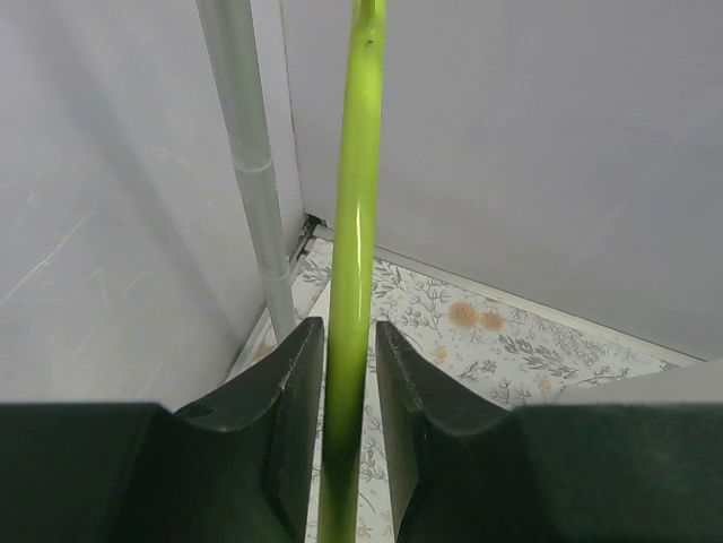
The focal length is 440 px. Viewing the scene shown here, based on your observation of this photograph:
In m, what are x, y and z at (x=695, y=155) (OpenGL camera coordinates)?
(0.307, 0.107, -0.392)

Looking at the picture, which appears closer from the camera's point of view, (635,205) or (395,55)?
(395,55)

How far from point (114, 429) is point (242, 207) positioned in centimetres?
47.3

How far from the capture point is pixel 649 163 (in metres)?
0.414

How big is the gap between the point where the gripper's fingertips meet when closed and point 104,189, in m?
0.227

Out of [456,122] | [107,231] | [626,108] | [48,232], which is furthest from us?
[456,122]

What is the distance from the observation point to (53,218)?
0.262 meters

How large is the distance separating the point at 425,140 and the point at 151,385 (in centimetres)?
38.1

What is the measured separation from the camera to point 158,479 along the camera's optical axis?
31 millimetres

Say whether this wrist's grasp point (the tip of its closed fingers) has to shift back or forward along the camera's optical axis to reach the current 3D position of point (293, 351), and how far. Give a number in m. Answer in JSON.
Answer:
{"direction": "back", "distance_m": 0.040}

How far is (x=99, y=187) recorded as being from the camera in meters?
0.286

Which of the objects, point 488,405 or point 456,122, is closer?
point 488,405

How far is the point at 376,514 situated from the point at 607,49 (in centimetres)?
50.2

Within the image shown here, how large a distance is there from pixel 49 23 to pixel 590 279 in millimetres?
594

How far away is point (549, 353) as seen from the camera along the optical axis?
592 millimetres

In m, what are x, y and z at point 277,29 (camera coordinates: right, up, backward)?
(-0.073, 0.237, -0.425)

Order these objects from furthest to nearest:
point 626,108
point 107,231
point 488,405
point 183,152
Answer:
point 626,108
point 183,152
point 107,231
point 488,405

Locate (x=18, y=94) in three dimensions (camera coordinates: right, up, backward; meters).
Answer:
(-0.165, 0.090, -0.217)

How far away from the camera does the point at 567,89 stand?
387 mm

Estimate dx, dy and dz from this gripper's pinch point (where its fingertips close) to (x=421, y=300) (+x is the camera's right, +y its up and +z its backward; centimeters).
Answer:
(9.9, -1.7, -47.6)

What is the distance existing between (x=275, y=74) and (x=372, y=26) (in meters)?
0.348

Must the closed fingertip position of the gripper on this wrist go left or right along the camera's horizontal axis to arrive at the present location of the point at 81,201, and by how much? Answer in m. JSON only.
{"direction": "left", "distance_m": 0.169}

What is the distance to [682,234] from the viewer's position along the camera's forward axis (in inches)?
18.25

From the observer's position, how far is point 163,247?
373 mm

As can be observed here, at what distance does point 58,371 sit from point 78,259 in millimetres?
83

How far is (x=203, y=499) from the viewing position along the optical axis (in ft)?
0.129

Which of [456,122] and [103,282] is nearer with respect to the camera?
[103,282]
